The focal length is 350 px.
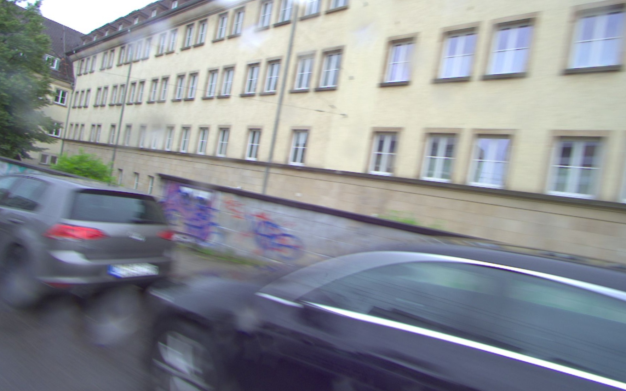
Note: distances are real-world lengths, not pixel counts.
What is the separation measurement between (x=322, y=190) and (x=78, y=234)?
13.1 meters

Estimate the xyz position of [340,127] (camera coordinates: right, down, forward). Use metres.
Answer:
(1.29, -3.05, 16.35)

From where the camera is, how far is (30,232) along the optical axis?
3.87 metres

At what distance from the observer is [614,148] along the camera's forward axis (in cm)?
986

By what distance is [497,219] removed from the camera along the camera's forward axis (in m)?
11.5

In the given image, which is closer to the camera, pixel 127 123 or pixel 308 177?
pixel 308 177

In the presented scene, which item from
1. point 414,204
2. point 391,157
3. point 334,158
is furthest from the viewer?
point 391,157

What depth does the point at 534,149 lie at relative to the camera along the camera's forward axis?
11.1 metres

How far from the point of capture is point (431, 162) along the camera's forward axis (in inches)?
532

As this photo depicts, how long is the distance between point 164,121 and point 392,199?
69.3ft

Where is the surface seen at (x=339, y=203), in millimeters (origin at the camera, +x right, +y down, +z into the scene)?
(1219, 370, 15823)

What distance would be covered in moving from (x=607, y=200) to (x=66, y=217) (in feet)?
41.2

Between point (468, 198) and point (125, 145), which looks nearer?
point (468, 198)

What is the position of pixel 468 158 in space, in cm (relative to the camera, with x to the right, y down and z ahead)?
(559, -128, 1241)

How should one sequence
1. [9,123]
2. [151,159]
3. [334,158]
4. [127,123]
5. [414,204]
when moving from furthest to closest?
1. [127,123]
2. [151,159]
3. [9,123]
4. [334,158]
5. [414,204]

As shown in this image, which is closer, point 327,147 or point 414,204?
point 414,204

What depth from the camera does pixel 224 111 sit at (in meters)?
22.6

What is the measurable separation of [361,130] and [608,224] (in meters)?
9.28

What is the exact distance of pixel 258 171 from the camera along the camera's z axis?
1975 cm

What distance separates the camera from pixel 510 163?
453 inches

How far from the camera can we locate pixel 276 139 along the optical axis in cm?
1912

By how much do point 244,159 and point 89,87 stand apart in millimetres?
30551

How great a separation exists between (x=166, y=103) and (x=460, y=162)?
77.5ft
